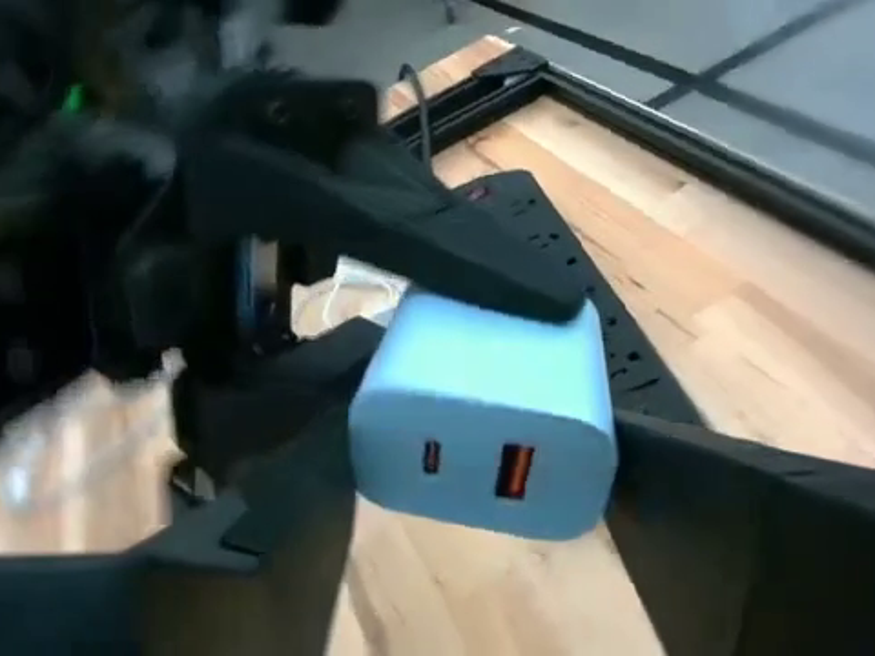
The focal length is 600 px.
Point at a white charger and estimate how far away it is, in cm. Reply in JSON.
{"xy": [482, 409], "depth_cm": 8.8}
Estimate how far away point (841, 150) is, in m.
1.518
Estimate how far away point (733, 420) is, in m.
0.324
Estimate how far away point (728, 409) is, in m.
0.329
